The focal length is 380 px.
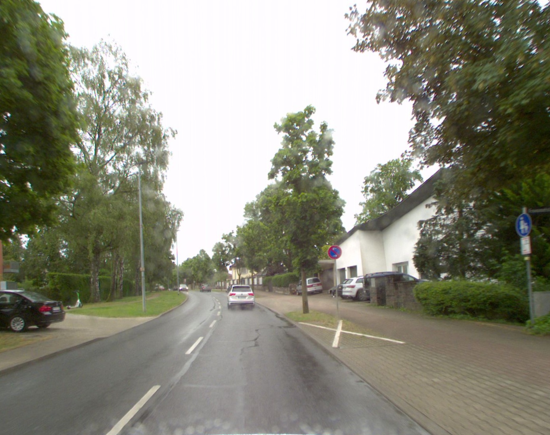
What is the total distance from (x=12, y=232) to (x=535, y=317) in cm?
1632

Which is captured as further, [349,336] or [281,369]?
[349,336]

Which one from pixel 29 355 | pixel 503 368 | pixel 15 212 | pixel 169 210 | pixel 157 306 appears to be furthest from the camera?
pixel 169 210

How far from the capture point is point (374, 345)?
8.82 metres

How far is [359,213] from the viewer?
60.1m

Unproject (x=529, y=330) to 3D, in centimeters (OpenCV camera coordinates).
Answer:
(638, 283, 982)

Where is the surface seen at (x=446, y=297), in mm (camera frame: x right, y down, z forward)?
(6245, 2935, 14248)

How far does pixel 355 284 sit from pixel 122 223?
15.9 m

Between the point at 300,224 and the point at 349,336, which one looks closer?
the point at 349,336

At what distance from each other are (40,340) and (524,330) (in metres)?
13.1

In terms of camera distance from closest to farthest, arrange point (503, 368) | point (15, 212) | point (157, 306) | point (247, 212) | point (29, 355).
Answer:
point (503, 368)
point (29, 355)
point (15, 212)
point (157, 306)
point (247, 212)

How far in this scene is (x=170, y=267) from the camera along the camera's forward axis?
66.7 meters

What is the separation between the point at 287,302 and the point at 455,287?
14835 millimetres

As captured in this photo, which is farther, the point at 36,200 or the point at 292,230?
the point at 292,230

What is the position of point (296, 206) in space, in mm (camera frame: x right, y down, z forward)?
(1034, -473, 20129)

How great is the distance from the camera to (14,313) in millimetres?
12267

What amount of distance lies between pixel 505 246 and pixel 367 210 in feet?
145

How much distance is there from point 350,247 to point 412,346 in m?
25.6

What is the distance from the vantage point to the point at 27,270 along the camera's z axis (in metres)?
50.0

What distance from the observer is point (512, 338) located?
29.1 feet

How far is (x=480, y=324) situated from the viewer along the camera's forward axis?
11502mm

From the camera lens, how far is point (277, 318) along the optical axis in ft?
56.0

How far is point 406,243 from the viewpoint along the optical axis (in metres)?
28.6
